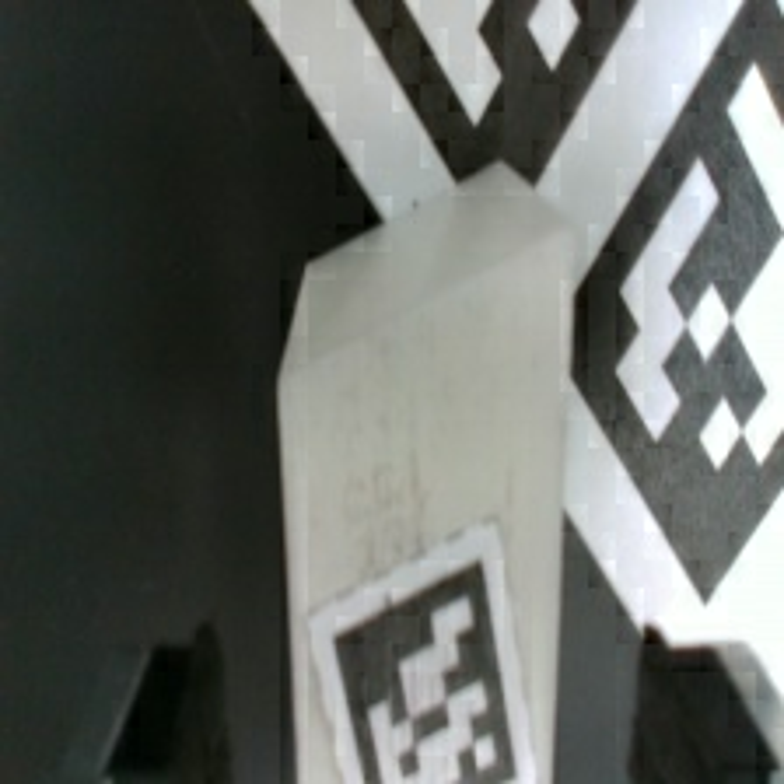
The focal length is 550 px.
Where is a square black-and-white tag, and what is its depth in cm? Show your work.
Pixel: (418, 666)
Edges: (322, 682), (516, 652)
Size in pixels = sqrt((516 - 322)^2 + (682 - 652)^2) = 196 px
True size: about 2.6 cm
Distance = focal length * true size / size in pixels = 550 * 2.6 / 196 = 7.3 cm
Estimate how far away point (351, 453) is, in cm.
6.7
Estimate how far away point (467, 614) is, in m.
0.072
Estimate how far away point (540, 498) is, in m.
0.069
